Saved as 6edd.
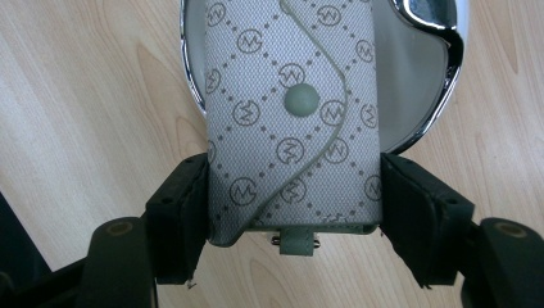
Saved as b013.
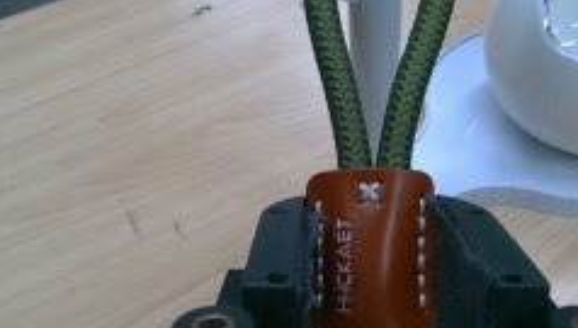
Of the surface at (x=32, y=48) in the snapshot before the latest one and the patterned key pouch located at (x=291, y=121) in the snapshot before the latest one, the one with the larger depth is the surface at (x=32, y=48) in the snapshot before the latest one.
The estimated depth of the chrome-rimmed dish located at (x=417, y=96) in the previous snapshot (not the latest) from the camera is 5 in.
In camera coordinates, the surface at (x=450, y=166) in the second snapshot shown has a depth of 12 in.
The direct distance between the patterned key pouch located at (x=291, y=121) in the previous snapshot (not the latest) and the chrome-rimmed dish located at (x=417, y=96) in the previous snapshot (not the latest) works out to 3 in.
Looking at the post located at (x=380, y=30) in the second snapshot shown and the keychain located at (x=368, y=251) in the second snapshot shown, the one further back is the post.
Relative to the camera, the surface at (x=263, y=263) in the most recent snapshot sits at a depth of 3 in.
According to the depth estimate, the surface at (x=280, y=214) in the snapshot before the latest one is 3 in from the camera.
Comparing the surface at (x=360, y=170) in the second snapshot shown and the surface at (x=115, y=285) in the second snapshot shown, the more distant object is the surface at (x=115, y=285) in the second snapshot shown.
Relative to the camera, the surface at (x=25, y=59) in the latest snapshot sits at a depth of 17 in.
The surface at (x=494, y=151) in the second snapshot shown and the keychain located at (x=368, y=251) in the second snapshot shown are 9 in apart.
